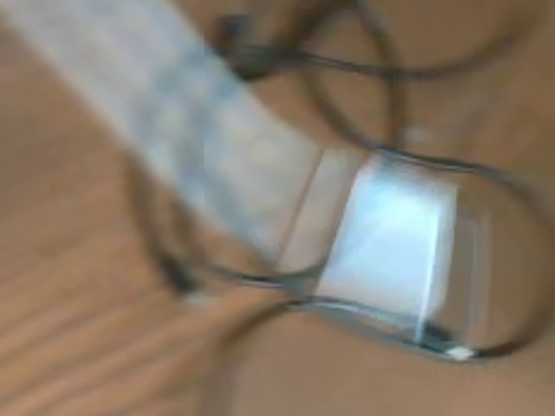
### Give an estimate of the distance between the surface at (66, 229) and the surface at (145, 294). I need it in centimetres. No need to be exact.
approx. 5 centimetres

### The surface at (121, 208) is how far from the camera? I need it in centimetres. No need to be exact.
approx. 41 centimetres

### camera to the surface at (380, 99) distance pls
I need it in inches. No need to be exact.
approx. 19 inches

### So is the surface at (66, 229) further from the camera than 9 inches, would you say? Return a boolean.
true

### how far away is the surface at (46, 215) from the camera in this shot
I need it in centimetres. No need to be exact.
approx. 39 centimetres

